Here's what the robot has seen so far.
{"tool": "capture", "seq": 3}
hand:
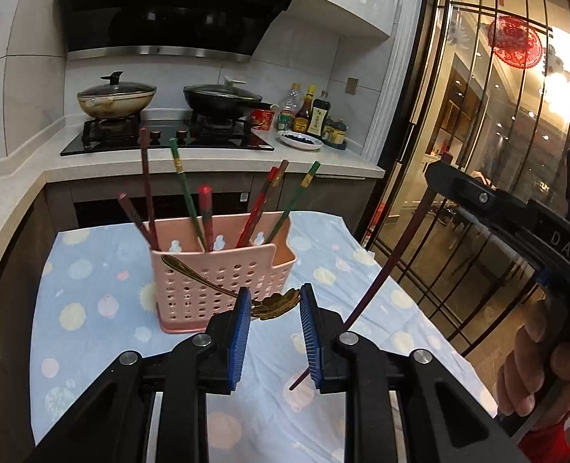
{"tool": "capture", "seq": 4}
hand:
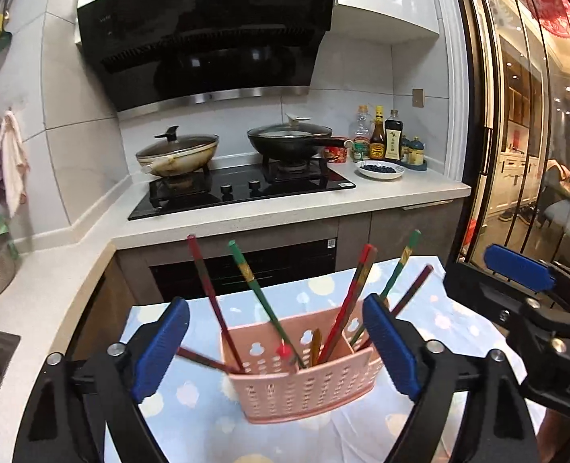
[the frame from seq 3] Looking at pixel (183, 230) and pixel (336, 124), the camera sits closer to pixel (183, 230).
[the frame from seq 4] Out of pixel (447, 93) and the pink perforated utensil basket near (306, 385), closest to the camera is the pink perforated utensil basket near (306, 385).
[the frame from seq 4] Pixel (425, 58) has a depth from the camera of 82.1cm.
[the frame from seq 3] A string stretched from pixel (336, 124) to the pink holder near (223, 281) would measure 112.4cm.
